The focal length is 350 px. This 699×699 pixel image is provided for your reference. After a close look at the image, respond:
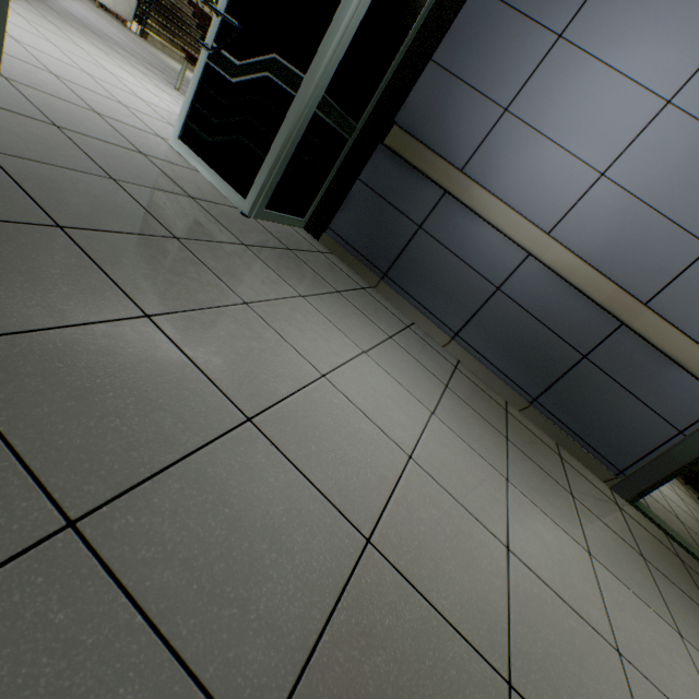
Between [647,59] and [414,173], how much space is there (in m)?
1.54

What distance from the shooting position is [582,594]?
56.0 inches

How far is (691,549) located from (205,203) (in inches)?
172

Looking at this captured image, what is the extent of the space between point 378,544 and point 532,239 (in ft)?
7.98

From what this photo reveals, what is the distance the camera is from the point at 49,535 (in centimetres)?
61

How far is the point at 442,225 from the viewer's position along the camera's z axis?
2.85 metres

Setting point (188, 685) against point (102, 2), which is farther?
point (102, 2)

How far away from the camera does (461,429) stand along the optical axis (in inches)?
76.9

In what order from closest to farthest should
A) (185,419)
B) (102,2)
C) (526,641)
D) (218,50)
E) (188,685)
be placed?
(188,685) → (185,419) → (526,641) → (218,50) → (102,2)

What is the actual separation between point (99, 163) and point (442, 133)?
2327 millimetres

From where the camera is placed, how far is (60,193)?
1.42 metres

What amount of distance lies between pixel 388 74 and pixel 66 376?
3065mm

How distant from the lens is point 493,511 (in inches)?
59.2

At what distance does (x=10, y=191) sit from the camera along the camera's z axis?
1.25 meters

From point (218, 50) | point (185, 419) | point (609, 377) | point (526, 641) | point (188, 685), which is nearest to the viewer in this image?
point (188, 685)

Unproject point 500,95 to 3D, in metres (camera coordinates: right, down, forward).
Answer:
(1.09, -1.83, 2.52)

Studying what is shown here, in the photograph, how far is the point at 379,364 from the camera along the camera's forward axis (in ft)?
6.50

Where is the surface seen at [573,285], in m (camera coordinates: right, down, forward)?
(1.62, -0.46, 2.53)

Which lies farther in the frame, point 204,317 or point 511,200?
point 511,200

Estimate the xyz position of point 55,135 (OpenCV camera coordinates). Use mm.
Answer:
(-1503, -1090, 1784)

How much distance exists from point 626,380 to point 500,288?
112cm

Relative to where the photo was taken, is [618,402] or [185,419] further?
[618,402]

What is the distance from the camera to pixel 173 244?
5.41 ft
